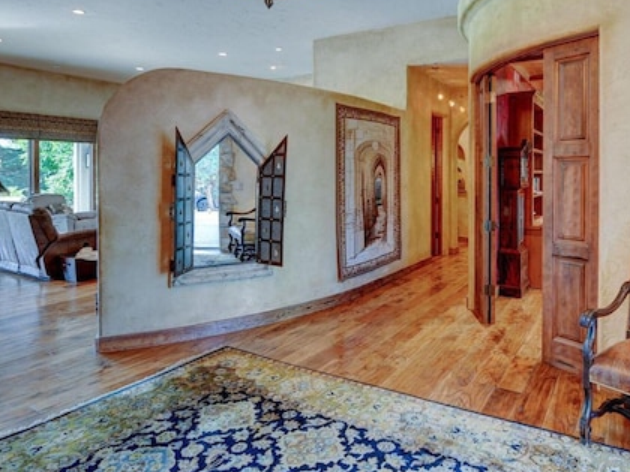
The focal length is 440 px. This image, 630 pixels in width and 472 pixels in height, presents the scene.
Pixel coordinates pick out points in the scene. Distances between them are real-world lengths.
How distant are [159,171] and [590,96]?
3422mm

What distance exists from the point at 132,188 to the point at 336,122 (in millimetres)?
2192

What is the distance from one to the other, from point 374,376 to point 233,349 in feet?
4.11

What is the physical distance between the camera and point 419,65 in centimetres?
599

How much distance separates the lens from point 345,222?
506 cm

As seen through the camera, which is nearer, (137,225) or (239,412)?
(239,412)

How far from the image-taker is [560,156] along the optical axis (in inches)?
116

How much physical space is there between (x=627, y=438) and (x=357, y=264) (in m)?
3.38

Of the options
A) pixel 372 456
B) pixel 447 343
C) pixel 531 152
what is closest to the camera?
pixel 372 456

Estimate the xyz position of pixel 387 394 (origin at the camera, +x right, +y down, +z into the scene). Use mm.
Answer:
(482, 1014, 2856)

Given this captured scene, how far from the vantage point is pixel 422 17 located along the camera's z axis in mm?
5593

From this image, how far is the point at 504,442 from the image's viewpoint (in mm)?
2248

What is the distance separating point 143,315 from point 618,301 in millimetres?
3560

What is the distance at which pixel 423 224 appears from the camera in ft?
22.2

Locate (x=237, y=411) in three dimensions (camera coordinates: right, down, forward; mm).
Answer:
(-435, 1028, 2760)

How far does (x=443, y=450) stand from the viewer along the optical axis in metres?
2.22

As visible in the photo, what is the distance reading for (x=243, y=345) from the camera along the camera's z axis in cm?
391

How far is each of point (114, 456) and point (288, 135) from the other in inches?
119

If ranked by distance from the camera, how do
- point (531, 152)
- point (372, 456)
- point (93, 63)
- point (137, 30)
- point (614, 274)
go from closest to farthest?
point (372, 456)
point (614, 274)
point (531, 152)
point (137, 30)
point (93, 63)

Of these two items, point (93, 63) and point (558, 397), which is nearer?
point (558, 397)

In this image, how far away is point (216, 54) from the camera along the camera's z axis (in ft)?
26.0

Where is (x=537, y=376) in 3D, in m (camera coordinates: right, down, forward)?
(1.58, 1.00, 3.00)

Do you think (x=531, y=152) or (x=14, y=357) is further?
(x=531, y=152)
